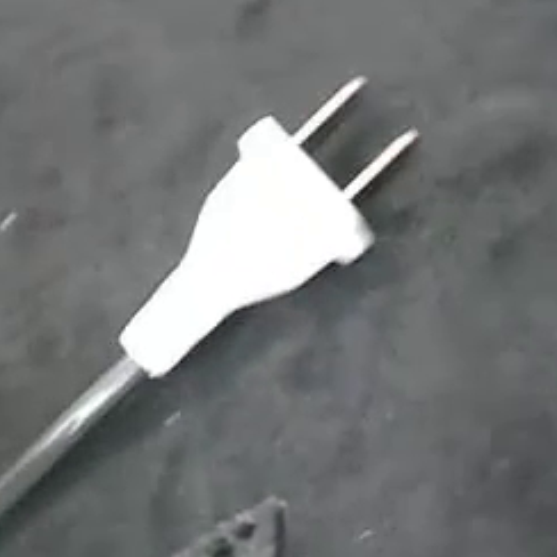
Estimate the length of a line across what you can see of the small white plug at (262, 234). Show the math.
Physical size ≈ 2.1 cm
Edge pixels: (215, 186), (308, 280)
Size in the image = √((308 - 215)² + (280 - 186)²) = 132 px
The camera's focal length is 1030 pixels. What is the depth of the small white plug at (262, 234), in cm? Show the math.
Depth = focal length · physical size / size in the image = 1030 · 2.1 / 132 = 16.4 cm
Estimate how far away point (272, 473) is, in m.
0.16
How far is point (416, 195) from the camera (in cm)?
16.2
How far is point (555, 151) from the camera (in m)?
0.16
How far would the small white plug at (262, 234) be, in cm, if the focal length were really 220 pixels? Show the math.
Depth = focal length · physical size / size in the image = 220 · 2.1 / 132 = 3.5 cm
